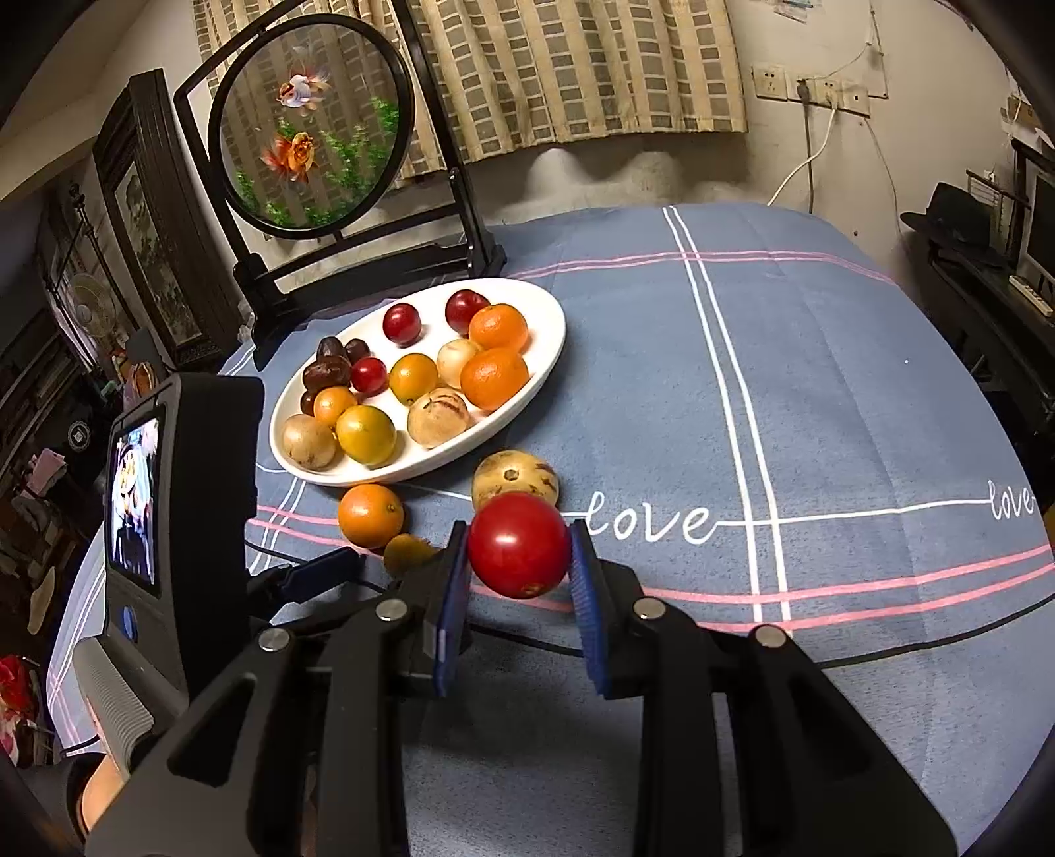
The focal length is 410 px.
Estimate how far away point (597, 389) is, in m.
0.264
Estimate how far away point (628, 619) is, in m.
0.076
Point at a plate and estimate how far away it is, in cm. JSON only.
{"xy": [544, 316], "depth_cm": 31.0}
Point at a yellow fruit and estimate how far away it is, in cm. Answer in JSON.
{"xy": [364, 426], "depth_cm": 24.1}
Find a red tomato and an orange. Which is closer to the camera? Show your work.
Red tomato: pixel (518, 536), depth ≈ 10.3 cm
Orange: pixel (492, 376), depth ≈ 24.8 cm
Depths: 10.3 < 24.8
Closer: red tomato
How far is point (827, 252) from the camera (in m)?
0.305
